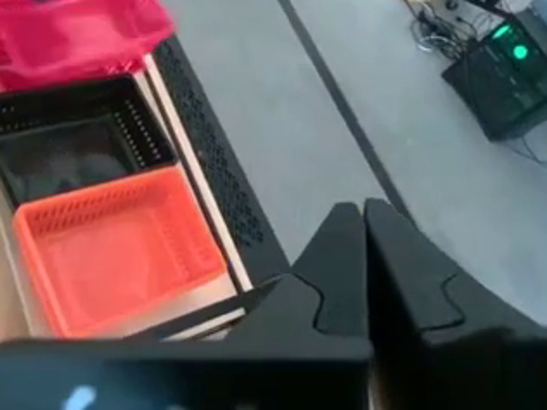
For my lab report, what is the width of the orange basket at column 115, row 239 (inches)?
6.2 in
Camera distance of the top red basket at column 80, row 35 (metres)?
0.577 m
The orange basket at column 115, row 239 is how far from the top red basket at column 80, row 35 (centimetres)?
21.4 cm
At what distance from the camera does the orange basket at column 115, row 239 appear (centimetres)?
52.9 cm
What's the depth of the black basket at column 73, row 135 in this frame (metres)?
0.573 m
